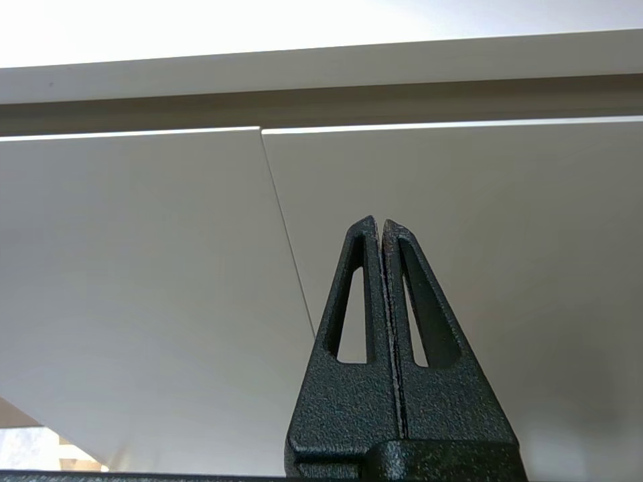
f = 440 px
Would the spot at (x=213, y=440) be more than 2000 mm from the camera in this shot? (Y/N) N
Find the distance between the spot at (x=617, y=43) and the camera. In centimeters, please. 22.8 cm
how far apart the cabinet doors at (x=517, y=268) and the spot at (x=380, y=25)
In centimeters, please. 21.5 cm
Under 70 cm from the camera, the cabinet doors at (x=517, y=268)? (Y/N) Y
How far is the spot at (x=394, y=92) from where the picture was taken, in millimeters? 269 mm
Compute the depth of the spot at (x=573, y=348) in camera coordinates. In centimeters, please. 41.6 cm
